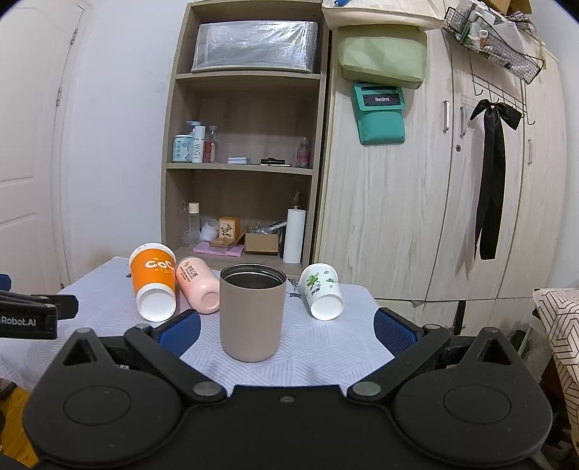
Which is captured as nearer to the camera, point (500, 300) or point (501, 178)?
point (501, 178)

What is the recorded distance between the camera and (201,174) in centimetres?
100.8

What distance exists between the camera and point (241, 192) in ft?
3.397

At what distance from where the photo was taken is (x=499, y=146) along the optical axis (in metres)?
0.530

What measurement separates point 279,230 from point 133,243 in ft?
2.531

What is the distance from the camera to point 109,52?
882 mm

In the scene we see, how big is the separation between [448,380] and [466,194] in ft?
2.748

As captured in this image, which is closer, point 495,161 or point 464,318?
point 495,161

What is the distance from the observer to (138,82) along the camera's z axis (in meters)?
0.964

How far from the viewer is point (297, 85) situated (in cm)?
75.5

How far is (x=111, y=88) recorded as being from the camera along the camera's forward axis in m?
0.955

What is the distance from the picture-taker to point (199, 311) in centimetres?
37.7

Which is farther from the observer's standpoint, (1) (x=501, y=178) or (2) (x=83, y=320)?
(1) (x=501, y=178)

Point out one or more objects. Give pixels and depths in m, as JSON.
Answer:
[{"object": "orange cup", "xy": [154, 280], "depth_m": 0.345}, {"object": "pink cup", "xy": [197, 286], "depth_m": 0.368}, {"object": "tan cup", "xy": [252, 313], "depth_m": 0.271}, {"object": "pale patterned cloth", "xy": [326, 347], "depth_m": 0.338}]

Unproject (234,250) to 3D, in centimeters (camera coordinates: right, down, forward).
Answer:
(-18.4, 0.1, 91.9)

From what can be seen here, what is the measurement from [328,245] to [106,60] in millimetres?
1457

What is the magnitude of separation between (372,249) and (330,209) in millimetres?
168

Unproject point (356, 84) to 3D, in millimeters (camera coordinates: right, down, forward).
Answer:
(177, -428, 585)
